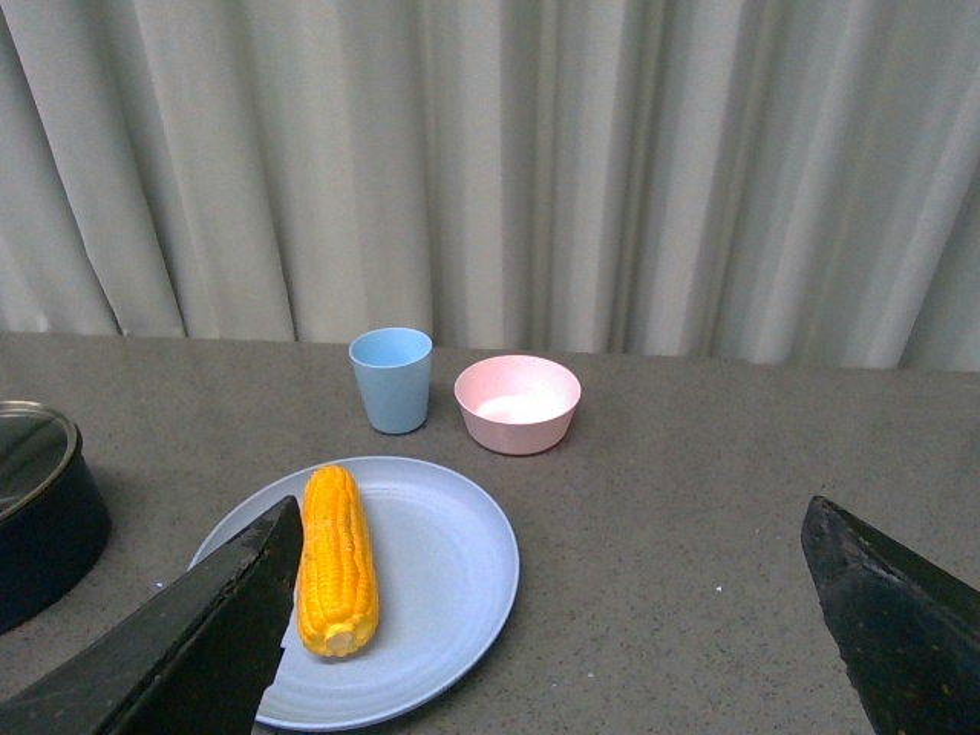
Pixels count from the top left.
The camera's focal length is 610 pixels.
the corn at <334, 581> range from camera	37.7 centimeters.
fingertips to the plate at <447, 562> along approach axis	24.0 centimeters.
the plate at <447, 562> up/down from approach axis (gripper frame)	Down by 27.1 centimeters.
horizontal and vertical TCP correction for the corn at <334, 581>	Left by 10.5 centimeters, down by 23.0 centimeters.
